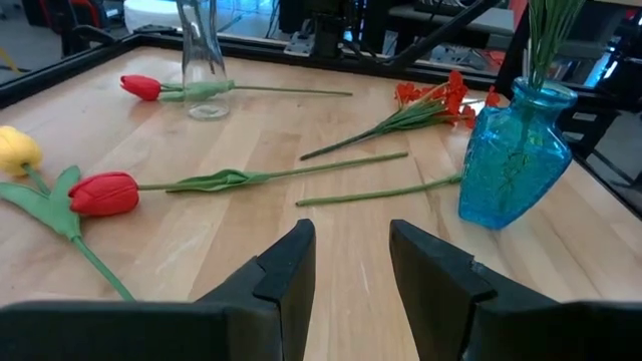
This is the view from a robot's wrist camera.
Operator: Say the move that gets the fingers lined up with the red tulip.
Robot: left 0.251 metres, then up 0.030 metres
Operator: How far ahead of your fingertips is the red tulip, counting only the way the gripper faces?
Robot: 0.351 metres
